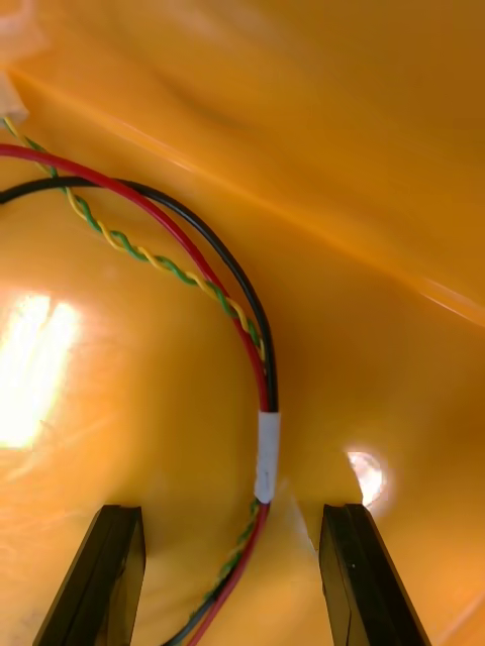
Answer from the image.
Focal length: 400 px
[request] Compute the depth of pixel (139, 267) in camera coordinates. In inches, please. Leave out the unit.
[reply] 3.2
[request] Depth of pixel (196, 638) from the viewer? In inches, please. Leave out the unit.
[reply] 4.4
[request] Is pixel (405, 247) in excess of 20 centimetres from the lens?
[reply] no
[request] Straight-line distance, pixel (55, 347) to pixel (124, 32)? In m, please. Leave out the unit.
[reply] 0.061
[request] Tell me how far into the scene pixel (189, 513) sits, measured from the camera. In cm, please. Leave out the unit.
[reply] 9.9
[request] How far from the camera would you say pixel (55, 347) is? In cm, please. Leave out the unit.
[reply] 8.5
